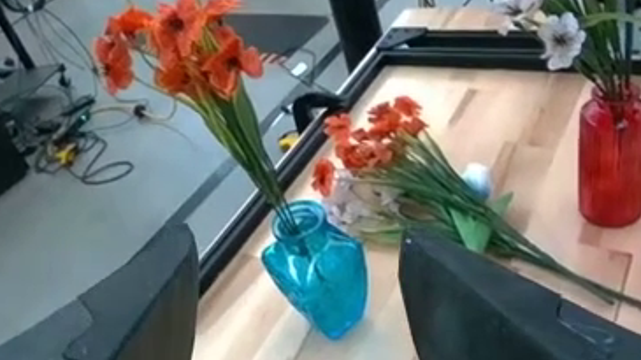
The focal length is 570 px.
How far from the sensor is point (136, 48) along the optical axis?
363 mm

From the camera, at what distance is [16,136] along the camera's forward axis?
9.207ft

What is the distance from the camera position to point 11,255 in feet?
7.007

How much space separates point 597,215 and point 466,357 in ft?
1.693

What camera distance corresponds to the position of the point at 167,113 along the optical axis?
268.9 cm

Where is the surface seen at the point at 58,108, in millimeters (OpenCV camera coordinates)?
(-1459, -399, 2998)

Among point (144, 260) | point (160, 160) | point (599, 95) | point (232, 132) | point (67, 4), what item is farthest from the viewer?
point (67, 4)

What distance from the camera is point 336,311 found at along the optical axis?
496 mm

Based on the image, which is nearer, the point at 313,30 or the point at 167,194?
the point at 167,194

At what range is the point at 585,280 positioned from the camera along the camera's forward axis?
1.676ft

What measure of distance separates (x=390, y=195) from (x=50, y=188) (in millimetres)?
2234

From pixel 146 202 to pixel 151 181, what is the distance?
0.126 metres

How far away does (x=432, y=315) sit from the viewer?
0.310ft

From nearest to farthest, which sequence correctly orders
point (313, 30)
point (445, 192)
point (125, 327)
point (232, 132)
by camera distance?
point (125, 327), point (232, 132), point (445, 192), point (313, 30)

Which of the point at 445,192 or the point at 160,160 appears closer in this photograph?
the point at 445,192

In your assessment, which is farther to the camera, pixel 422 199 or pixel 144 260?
pixel 422 199

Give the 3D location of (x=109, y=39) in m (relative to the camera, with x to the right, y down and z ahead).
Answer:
(-0.140, -0.093, 0.359)

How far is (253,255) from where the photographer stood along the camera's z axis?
62.6 centimetres

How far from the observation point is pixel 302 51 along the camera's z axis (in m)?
2.826

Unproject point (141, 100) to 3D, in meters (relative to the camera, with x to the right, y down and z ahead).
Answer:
(-0.934, -0.410, 2.853)

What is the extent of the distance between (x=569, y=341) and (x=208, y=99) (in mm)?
336

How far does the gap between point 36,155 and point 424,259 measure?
296.6cm

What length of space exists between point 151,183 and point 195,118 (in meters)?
0.440
